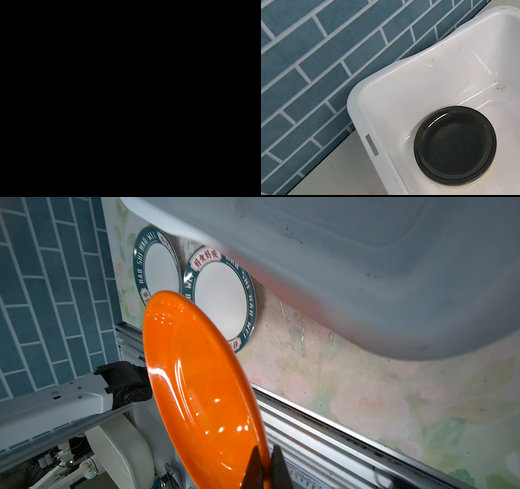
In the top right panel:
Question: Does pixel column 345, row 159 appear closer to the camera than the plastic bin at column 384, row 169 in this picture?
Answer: No.

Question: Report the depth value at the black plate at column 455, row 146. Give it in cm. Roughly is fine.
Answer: Around 47 cm.

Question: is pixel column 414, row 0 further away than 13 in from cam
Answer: Yes.

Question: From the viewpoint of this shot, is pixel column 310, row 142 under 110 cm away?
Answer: Yes.

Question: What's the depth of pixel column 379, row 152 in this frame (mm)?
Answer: It's about 371 mm away.

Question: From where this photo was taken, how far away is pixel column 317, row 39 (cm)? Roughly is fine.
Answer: Its depth is about 48 cm.

